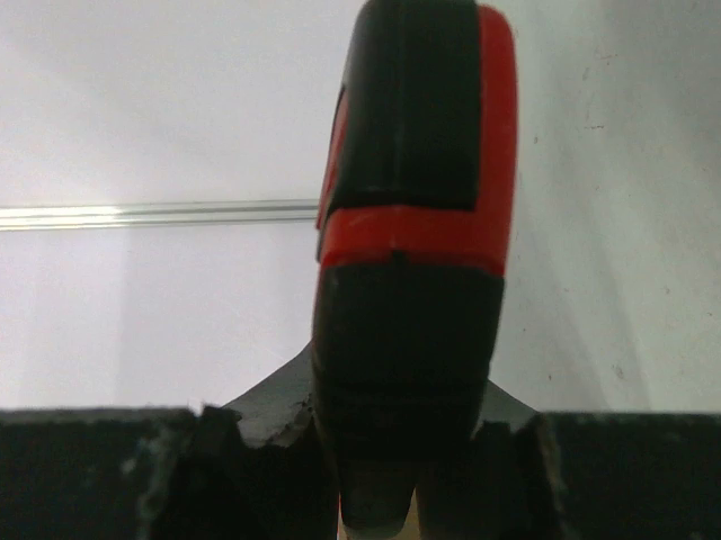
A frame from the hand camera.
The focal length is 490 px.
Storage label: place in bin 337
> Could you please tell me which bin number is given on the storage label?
The storage label gives bin 337.
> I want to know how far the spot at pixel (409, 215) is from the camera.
approximately 4.8 centimetres
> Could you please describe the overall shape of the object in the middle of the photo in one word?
Elongated
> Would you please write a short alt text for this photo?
A close-up view of a red and black object in front of pale surfaces, with dark gripper parts along the bottom edge.
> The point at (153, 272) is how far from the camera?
approximately 82.9 centimetres
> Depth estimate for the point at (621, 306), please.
approximately 19.8 centimetres
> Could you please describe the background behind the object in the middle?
The background is made up of pale, whitish surfaces, with a shiny metallic strip on the left and small dark marks on the right.
